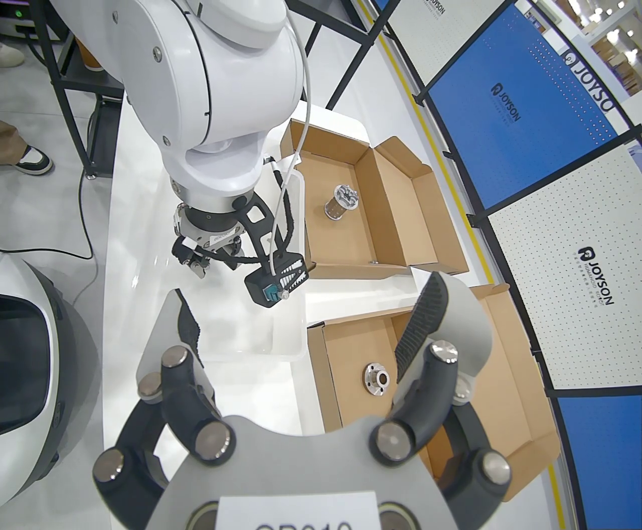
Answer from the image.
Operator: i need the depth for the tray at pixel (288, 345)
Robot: 36.2 centimeters, roughly.
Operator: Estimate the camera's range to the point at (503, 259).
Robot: It's 197.6 centimeters away.
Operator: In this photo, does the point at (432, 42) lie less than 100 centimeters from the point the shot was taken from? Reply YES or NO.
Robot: NO
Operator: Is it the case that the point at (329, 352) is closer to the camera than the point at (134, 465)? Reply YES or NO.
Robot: NO
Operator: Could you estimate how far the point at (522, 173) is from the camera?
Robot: The point at (522, 173) sits about 187.7 centimeters away.
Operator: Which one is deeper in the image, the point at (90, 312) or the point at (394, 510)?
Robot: Probably the point at (90, 312).
